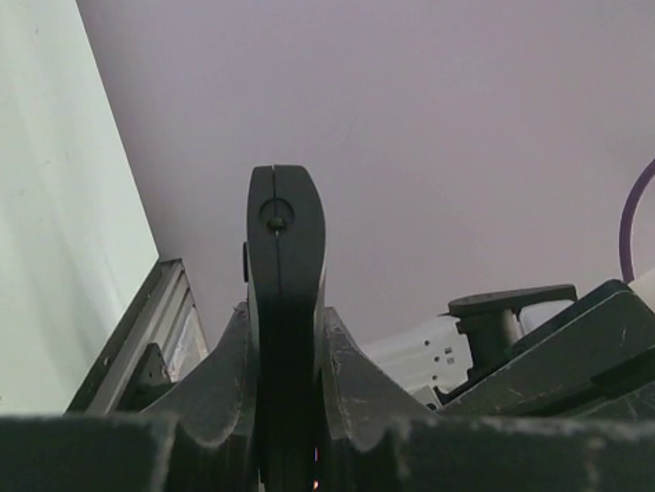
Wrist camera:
Work out which of the surface at (511,65) and the surface at (82,180) is closer to the camera.
The surface at (82,180)
Work out which of the surface at (213,100) and the surface at (395,398) is closer to the camera.
The surface at (395,398)
Work out which of the surface at (300,462) and the surface at (201,174) is closer to the camera.
The surface at (300,462)
Measure the straight-line distance from the surface at (395,398) to the surface at (201,174). Round it.
70 centimeters
At what distance from the camera does the surface at (521,178) appear? Round it.
80 centimeters
The surface at (82,180) to the surface at (213,100), how far? Round it.
25 centimeters
